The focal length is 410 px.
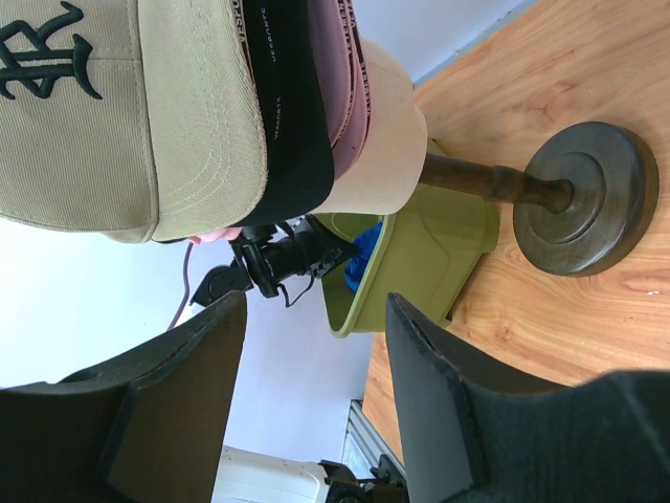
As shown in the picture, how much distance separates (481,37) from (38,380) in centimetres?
102.2

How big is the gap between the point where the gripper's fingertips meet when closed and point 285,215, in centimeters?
8.7

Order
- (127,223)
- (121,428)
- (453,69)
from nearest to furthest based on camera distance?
1. (121,428)
2. (127,223)
3. (453,69)

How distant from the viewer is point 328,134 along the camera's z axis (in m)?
0.181

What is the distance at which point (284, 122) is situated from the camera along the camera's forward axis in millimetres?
180

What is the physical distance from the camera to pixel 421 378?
9.2cm

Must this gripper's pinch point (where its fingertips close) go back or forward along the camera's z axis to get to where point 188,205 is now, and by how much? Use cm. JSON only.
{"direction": "forward", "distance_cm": 6.6}

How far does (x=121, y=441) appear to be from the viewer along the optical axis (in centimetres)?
6.2

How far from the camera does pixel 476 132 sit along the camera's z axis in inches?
24.11

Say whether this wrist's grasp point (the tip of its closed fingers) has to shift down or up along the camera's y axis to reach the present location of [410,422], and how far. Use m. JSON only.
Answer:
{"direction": "down", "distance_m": 0.025}

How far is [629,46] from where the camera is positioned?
0.385 metres

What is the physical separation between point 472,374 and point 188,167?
0.164 meters

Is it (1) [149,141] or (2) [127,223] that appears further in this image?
(2) [127,223]

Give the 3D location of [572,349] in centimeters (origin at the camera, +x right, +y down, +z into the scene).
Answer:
(23.7, 9.9, 39.8)

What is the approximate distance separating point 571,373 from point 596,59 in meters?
0.323

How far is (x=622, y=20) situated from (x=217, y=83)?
17.27 inches

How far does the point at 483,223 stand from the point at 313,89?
0.405 metres

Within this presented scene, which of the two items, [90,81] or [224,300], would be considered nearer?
[224,300]

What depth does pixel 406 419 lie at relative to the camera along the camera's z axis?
0.360ft

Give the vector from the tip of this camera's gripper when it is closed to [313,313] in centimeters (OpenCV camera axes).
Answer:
(-3.5, 12.7, 77.2)

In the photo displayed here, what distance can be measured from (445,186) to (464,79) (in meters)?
0.386

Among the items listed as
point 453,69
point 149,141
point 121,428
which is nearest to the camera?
point 121,428

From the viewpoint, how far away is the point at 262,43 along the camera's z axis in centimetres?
16.4

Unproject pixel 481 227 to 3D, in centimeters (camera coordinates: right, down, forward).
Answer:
(19.1, -2.7, 52.1)

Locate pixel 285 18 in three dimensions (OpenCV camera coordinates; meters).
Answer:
(-0.019, -0.093, 0.163)

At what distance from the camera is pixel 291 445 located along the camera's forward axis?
92.5cm

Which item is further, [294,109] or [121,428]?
[294,109]
